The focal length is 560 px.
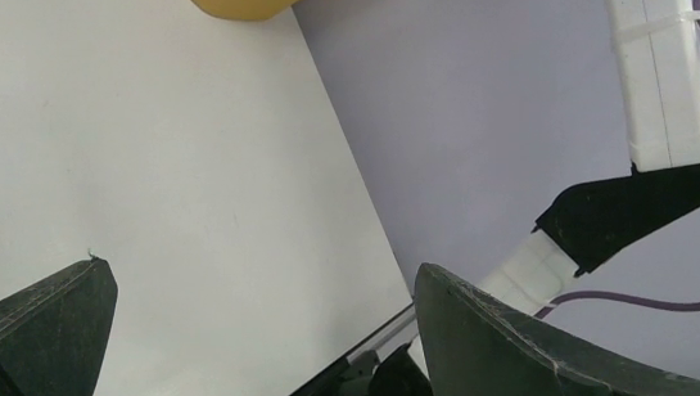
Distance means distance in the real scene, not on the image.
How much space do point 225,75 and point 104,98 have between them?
19.5 centimetres

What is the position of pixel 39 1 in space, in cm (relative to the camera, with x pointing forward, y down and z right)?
(52.3, -19.6, -31.0)

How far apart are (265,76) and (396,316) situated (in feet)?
1.31

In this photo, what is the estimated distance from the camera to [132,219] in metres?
0.53

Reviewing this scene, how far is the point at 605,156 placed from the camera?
77.2 cm

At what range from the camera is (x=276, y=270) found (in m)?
0.67

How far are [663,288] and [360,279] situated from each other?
1.289ft

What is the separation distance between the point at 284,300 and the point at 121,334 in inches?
8.81

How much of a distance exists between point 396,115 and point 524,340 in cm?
82.4

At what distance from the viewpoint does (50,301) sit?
10.2 centimetres

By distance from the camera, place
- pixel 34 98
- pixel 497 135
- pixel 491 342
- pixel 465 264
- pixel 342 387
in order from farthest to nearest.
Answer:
pixel 465 264, pixel 497 135, pixel 342 387, pixel 34 98, pixel 491 342

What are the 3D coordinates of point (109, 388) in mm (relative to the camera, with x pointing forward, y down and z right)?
(457, 166, -208)

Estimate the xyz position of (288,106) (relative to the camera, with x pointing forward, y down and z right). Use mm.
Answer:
(799, -132, -90)

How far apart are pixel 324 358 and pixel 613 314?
0.42m

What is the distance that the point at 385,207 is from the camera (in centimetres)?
94.2

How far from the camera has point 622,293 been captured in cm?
80.3

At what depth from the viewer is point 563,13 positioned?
2.498 ft

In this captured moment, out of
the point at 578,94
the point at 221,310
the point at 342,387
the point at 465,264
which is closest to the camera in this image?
the point at 221,310

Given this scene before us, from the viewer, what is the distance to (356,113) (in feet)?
3.07

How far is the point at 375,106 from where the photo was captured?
0.92 metres

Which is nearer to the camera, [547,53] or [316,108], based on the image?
[547,53]

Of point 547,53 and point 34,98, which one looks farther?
point 547,53
